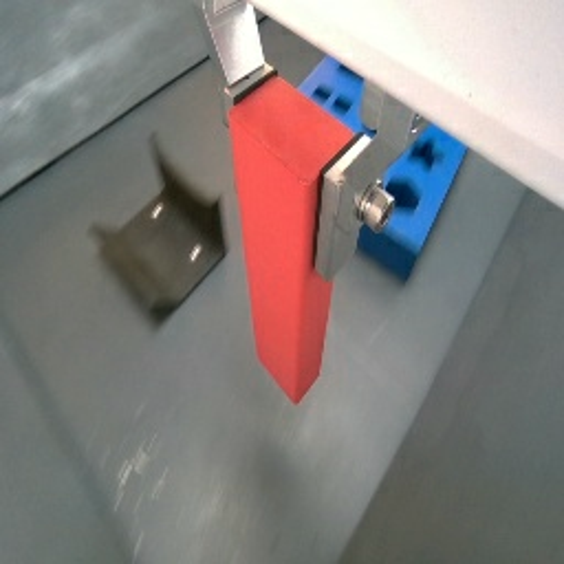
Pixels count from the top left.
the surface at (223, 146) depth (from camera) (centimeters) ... 51.0
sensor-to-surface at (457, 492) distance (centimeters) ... 25.9
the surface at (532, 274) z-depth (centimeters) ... 35.9
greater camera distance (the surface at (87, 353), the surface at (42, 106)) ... surface at (42, 106)
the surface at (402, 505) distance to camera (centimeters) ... 27.9
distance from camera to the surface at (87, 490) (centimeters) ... 29.9
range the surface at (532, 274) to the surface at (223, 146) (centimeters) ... 40.6
